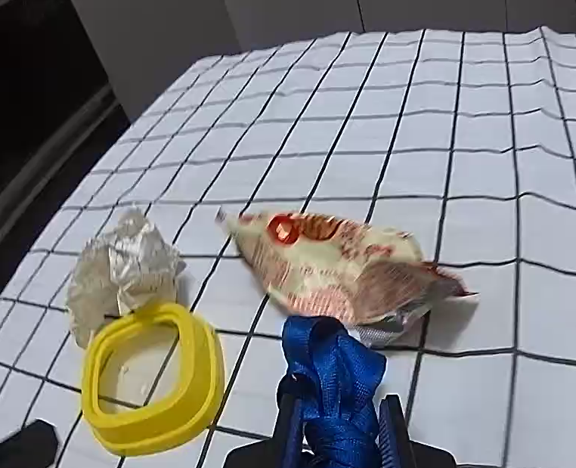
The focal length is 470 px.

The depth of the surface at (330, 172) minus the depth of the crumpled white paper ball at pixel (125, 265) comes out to 6.9cm.
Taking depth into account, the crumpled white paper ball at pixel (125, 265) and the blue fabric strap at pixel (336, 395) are 13.6cm apart.
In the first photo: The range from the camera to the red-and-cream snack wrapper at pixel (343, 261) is 17.8cm.
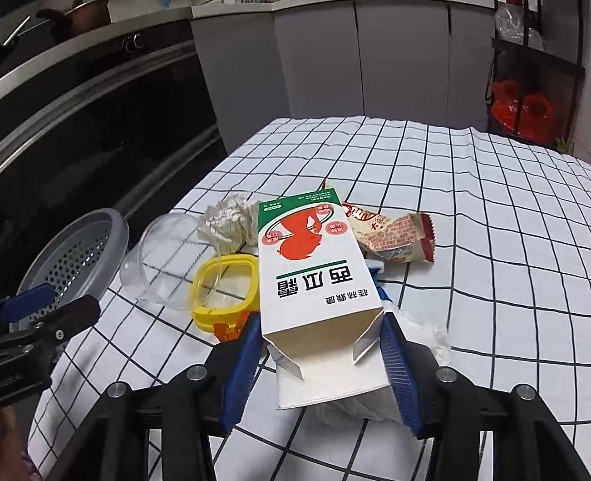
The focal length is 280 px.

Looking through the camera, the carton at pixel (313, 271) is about 12.2cm away.
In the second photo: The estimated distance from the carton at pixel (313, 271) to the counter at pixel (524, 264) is 20.5cm.
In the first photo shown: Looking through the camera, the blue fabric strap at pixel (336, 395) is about 11.7cm away.
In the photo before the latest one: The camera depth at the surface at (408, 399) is 16.1cm.
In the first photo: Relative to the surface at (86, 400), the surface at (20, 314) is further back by 9.1cm.
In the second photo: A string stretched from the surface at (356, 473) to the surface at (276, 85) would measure 125.6cm.
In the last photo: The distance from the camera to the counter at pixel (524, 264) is 18.6cm.
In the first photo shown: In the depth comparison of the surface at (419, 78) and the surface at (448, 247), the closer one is the surface at (448, 247).
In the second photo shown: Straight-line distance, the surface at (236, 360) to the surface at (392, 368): 5.7cm.
